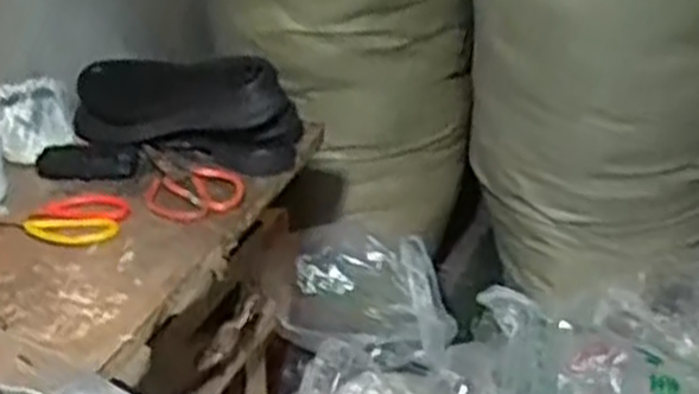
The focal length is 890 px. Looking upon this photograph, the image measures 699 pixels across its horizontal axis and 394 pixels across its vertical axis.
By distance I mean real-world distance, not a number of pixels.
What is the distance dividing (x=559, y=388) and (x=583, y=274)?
1.336 ft

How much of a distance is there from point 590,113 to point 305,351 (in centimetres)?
57.8

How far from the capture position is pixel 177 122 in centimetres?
114.5

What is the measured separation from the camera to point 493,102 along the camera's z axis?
1.50 m

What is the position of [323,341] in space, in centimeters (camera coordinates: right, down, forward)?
(-4.0, 22.2, 137.1)

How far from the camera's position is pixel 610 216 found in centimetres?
147.1

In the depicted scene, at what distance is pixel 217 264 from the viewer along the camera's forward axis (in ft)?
3.07

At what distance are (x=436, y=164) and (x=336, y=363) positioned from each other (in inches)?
17.44

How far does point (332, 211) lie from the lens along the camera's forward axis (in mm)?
1600

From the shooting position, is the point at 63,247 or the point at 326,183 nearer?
the point at 63,247

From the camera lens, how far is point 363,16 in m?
1.40

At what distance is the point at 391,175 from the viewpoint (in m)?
1.57

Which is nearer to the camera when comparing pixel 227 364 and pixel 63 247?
pixel 63 247

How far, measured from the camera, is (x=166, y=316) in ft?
2.73

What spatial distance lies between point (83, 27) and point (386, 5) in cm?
46.3

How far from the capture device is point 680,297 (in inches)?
57.40

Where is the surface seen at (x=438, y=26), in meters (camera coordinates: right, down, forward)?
(0.147, -0.282, 1.464)

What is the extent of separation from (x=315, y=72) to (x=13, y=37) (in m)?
0.47

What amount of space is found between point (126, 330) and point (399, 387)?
0.59 metres

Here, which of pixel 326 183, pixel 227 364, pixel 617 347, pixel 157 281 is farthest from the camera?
pixel 326 183

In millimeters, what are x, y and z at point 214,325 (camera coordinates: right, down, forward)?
(-164, 156, 1080)

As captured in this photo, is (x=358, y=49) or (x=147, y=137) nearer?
(x=147, y=137)

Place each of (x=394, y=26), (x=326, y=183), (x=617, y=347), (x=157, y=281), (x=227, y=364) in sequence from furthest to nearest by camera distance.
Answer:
(x=326, y=183) > (x=394, y=26) > (x=617, y=347) > (x=227, y=364) > (x=157, y=281)
